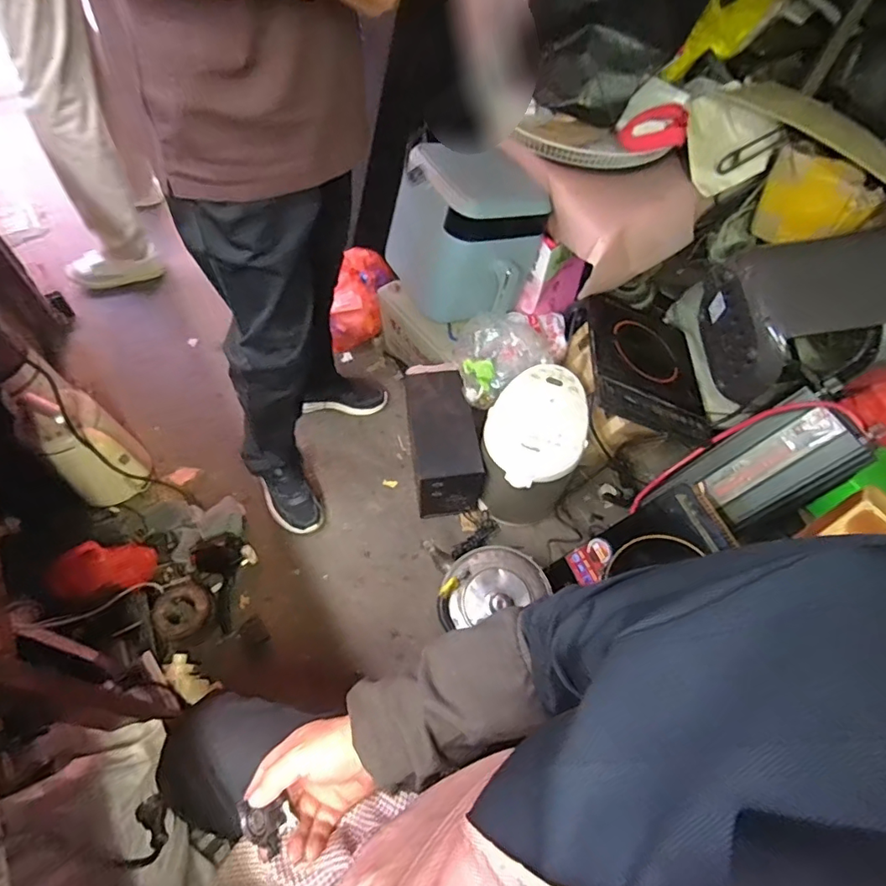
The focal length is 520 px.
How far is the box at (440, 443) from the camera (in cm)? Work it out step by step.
Opposite edges: (441, 370), (457, 515)
Actual size ≈ 34.9 cm
Apparent size = sqrt((457 - 441)^2 + (515 - 370)^2) = 146 px
Depth = focal length * actual size / apparent size = 520 * 34.9 / 146 = 124.3 cm
